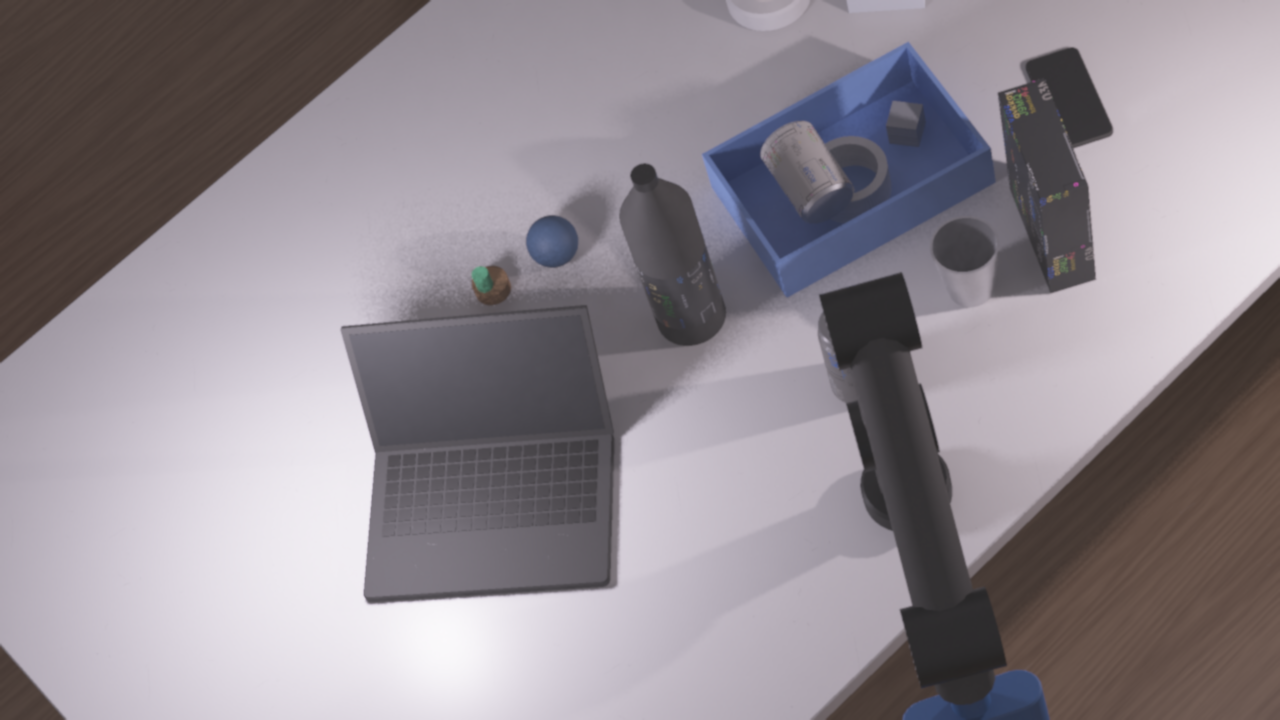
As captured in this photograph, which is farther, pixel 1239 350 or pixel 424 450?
pixel 1239 350

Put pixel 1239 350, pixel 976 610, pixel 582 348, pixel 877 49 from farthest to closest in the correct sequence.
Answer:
pixel 1239 350
pixel 877 49
pixel 582 348
pixel 976 610

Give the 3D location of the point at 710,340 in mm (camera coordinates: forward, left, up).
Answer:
(3146, -87, 24)

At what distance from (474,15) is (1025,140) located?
0.88 metres

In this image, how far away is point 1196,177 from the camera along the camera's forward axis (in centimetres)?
312.8

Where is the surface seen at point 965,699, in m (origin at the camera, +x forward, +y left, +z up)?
(2.523, -0.321, -0.335)

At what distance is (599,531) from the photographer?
3.03 metres

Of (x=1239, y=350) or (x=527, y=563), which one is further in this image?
(x=1239, y=350)

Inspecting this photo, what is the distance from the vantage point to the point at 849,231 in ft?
10.20

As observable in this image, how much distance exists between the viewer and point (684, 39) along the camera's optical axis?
11.129 ft

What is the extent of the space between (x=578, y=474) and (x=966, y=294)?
51.3 centimetres

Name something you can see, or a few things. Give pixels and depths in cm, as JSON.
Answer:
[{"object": "ball", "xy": [552, 241], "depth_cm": 319.3}, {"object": "phone", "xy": [1073, 95], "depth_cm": 321.5}]

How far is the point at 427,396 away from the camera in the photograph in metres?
3.09

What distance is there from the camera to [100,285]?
3.37 metres

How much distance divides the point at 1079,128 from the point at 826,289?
14.92 inches

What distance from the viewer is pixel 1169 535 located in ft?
12.47

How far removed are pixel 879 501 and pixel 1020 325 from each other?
29.9 cm

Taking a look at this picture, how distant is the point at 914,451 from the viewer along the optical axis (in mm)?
2513
